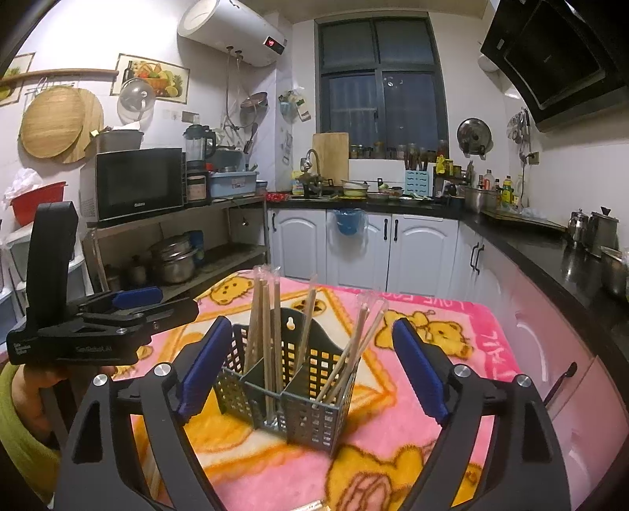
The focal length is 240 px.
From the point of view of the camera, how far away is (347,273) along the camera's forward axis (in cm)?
157.5

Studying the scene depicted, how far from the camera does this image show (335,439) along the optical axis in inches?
8.63

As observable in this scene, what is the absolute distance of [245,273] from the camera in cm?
77.8

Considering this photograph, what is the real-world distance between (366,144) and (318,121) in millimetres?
477

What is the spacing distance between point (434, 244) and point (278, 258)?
1.054m

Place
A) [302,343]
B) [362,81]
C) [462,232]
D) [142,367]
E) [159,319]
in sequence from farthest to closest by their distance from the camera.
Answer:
[362,81], [462,232], [142,367], [302,343], [159,319]

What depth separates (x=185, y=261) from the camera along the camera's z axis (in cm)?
104.1

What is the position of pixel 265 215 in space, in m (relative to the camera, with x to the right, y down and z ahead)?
(-0.318, -0.296, 1.621)

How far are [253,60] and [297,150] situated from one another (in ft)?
3.037

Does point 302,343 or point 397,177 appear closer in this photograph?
point 302,343

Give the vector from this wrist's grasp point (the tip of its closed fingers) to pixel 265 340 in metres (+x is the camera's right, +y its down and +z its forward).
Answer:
(-0.056, 0.059, 0.138)

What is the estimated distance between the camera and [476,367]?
331 mm

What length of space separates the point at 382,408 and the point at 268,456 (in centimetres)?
17.3

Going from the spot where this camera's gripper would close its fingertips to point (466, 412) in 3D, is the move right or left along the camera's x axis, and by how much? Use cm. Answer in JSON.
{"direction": "right", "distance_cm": 4.8}

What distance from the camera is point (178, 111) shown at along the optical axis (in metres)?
1.165

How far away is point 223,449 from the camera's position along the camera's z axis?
22.1 cm

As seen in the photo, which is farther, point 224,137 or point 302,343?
point 224,137

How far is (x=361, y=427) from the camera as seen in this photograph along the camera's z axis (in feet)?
0.859

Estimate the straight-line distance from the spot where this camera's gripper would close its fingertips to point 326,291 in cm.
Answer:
54.5

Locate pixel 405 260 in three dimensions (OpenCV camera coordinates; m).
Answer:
(0.568, 0.014, 1.386)

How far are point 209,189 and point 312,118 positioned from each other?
1255 mm

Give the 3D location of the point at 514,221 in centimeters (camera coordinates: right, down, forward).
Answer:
(79.8, -14.7, 69.4)

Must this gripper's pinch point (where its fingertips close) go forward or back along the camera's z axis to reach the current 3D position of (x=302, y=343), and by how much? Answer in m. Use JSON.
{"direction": "forward", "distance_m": 0.125}

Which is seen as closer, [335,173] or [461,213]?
[461,213]

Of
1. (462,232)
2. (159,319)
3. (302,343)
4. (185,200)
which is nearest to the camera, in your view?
(159,319)

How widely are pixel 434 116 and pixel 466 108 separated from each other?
30.4 centimetres

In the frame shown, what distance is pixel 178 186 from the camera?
877 mm
